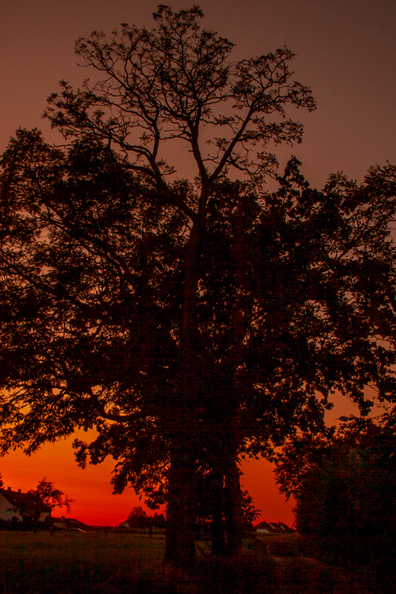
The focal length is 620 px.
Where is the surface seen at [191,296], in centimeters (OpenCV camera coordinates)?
(-20, -2, 1800)

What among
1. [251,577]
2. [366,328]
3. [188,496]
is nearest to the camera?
[251,577]

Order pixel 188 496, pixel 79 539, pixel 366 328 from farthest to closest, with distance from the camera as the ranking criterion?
pixel 79 539, pixel 366 328, pixel 188 496

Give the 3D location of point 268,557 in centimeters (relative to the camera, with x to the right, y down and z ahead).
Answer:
(216, 801, 1867)

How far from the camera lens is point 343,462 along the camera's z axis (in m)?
22.5

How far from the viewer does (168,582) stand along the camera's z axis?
34.4 ft

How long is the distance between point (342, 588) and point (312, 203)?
39.3 ft

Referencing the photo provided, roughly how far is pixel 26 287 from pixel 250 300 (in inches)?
267

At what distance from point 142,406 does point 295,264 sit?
6.25 metres

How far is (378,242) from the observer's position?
68.7 ft

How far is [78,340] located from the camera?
18035 mm

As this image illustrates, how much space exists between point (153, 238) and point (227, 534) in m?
10.6

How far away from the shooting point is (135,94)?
822 inches

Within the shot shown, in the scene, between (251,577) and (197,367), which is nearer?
(251,577)

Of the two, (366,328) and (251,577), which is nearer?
(251,577)

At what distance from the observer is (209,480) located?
20.0m

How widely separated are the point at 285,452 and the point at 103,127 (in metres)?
13.8

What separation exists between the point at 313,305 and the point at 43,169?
931 centimetres

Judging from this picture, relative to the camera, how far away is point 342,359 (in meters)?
19.0

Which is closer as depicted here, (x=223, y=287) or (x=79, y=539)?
(x=223, y=287)

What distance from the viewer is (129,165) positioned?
20436 millimetres

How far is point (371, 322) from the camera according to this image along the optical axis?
19.4 m

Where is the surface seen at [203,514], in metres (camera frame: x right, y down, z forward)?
(0.19, 7.69, 21.55)
